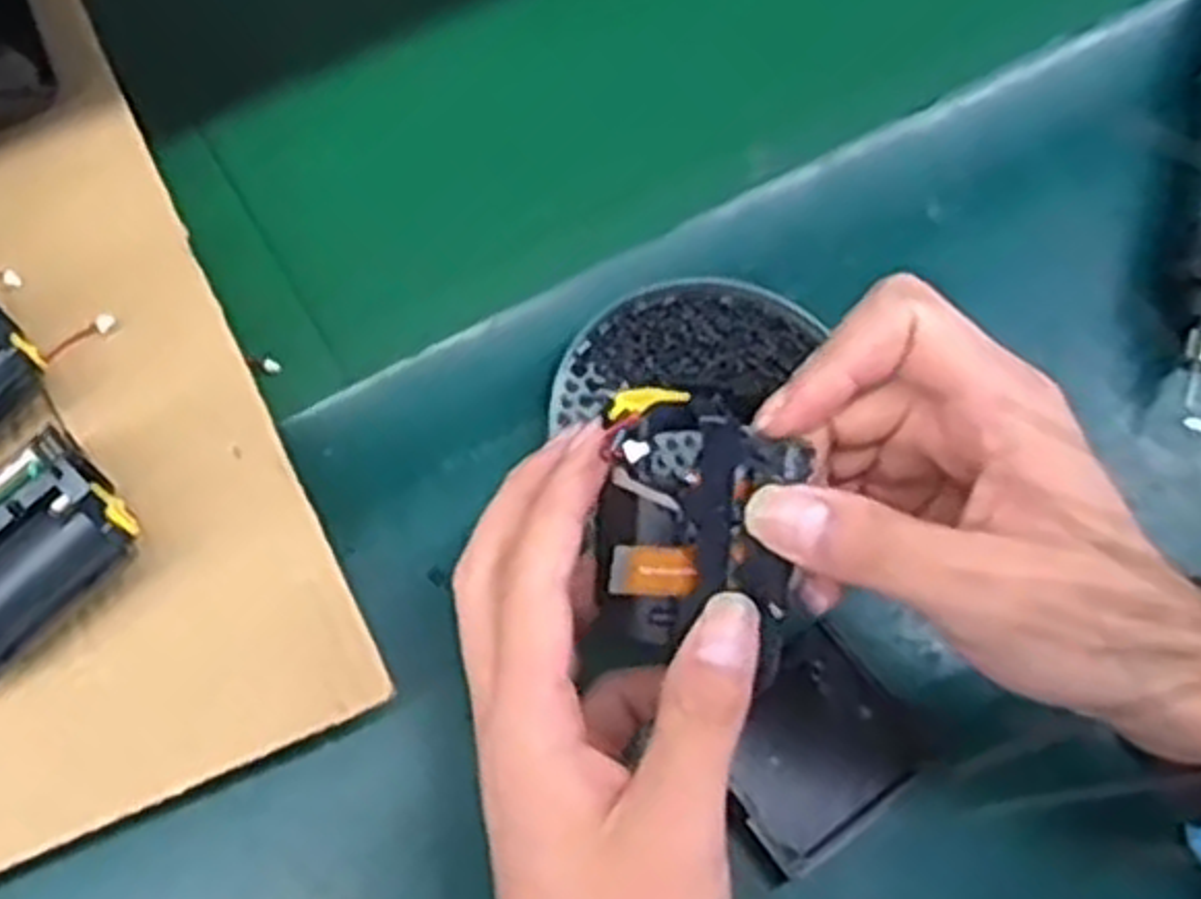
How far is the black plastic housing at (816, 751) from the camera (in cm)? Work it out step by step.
Endpoints: (748, 839), (893, 696)
Physical size ~ 6.9 cm
Apparent size = sqrt((893 - 748)**2 + (839 - 696)**2) = 204 px
Focal length ~ 1280 px
Depth = focal length * physical size / apparent size = 1280 * 6.9 / 204 = 43.3 cm
